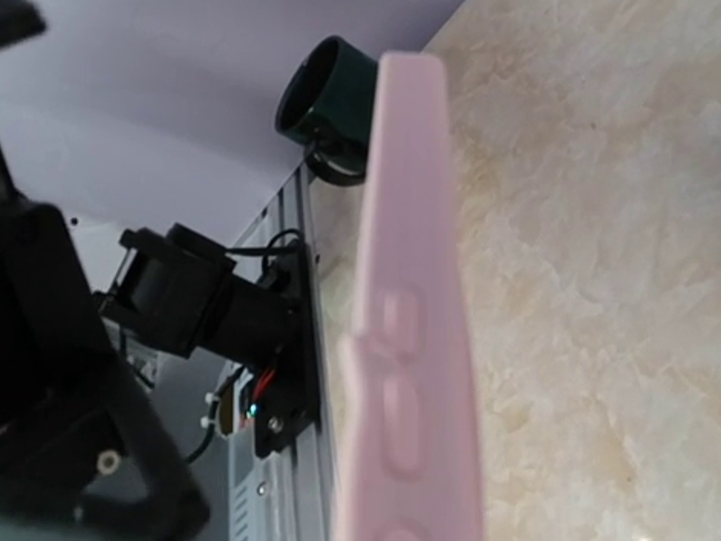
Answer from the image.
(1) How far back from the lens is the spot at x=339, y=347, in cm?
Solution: Maybe 55.5cm.
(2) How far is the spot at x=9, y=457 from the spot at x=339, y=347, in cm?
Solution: approx 38.1cm
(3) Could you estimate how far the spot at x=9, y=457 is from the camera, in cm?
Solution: Looks like 18.0cm.
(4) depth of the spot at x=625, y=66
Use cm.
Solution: Approximately 42.1cm.
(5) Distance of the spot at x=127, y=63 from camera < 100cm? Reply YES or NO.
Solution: YES
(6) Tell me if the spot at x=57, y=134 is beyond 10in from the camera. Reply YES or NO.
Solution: YES
